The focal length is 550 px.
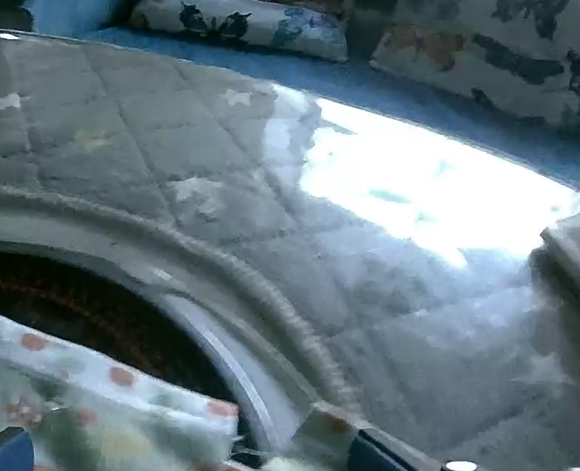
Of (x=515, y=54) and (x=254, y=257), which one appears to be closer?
(x=254, y=257)

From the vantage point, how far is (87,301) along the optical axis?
0.194m

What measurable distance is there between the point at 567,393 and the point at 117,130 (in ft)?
0.863

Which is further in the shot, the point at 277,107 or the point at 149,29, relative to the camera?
the point at 149,29

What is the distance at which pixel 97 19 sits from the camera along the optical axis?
1.347 m

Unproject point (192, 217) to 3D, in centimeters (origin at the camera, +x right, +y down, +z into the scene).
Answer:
(-4.3, -0.8, 24.1)

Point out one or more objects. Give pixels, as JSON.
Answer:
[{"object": "shirt", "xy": [14, 420]}, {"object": "padded ring", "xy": [191, 265]}]

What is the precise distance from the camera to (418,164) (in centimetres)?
31.8

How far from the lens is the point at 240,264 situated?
0.729 ft

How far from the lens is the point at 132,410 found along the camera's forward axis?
15.6 cm

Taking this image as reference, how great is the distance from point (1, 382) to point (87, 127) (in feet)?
0.587

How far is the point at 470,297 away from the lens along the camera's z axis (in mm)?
231

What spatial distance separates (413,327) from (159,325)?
0.098m

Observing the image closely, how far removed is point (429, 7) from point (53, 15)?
3.240 ft

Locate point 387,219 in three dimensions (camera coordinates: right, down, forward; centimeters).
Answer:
(4.8, -0.8, 26.6)

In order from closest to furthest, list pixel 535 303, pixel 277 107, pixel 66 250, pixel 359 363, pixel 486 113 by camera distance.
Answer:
pixel 359 363 < pixel 66 250 < pixel 535 303 < pixel 277 107 < pixel 486 113

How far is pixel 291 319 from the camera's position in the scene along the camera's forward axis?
0.203 metres

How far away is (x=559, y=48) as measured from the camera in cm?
134.2
